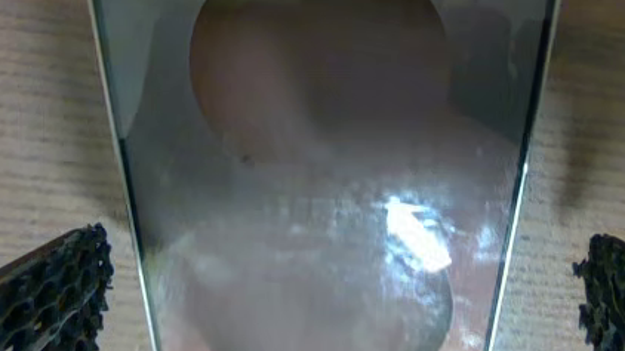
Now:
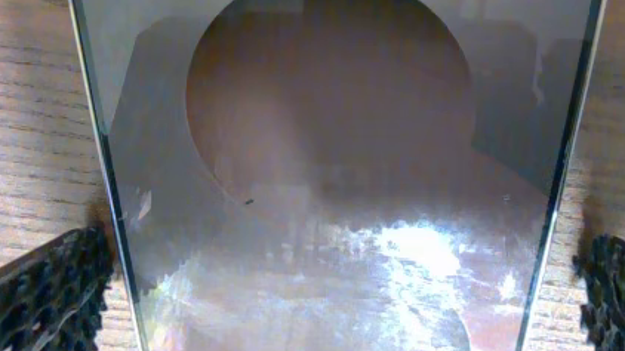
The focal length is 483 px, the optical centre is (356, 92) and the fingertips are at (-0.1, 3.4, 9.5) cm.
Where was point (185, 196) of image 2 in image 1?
[188, 153]
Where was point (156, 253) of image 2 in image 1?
[161, 210]
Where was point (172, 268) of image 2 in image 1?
[176, 224]
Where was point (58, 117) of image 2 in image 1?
[70, 83]
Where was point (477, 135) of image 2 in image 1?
[455, 93]
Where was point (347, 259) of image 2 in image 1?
[338, 211]
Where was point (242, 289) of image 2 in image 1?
[241, 242]
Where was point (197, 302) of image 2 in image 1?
[199, 256]
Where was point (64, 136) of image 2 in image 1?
[75, 102]
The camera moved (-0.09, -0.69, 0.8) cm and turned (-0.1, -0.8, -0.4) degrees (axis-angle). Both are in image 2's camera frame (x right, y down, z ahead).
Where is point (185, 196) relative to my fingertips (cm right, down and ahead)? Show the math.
Same point in image 1: (188, 153)
Lens distortion: small
With the camera's turn undone = (188, 153) rotated by (0.1, 0.8, 0.4) degrees = (195, 151)
Disparity in y = 151 - 196 = -45 px
Pixels from centre = 151 - 92 = 59 px
Depth = (focal length * move down - pixels from centre * move ahead) / disparity = (483 * (-0.69) - 59 * 0.8) / (-45) = (-333.27 - 47.2) / (-45) = -380.47 / (-45) = 8.5 cm
Right of the camera = (x - centre x) * depth / focal length = (185 - 356) * 8.5 / 483 = -3.0 cm
Down from the camera = (y - centre y) * depth / focal length = (196 - 92) * 8.5 / 483 = 1.8 cm
From the fingertips = (right, down, depth) - fingertips = (-3.0, 1.8, 8.5) - (-0.1, 3.4, 9.5) = (-2.9, -1.6, -1.0) cm
If I closed now, would that point be between the fingertips? no
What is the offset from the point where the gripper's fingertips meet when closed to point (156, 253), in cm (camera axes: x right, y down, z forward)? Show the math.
Same point in image 1: (161, 210)
Lens distortion: small
With the camera's turn undone = (161, 210) rotated by (0.1, 0.8, 0.4) degrees = (168, 207)
Disparity in y = 207 - 253 = -46 px
Pixels from centre = 207 - 92 = 115 px
Depth = (focal length * move down - pixels from centre * move ahead) / disparity = (483 * (-0.69) - 115 * 0.8) / (-46) = (-333.27 - 92) / (-46) = -425.27 / (-46) = 9.2 cm
Right of the camera = (x - centre x) * depth / focal length = (156 - 356) * 9.2 / 483 = -3.8 cm
Down from the camera = (y - centre y) * depth / focal length = (253 - 92) * 9.2 / 483 = 3.1 cm
From the fingertips = (right, down, depth) - fingertips = (-3.8, 3.1, 9.2) - (-0.1, 3.4, 9.5) = (-3.7, -0.3, -0.3) cm
If I closed now, would that point be between the fingertips? maybe
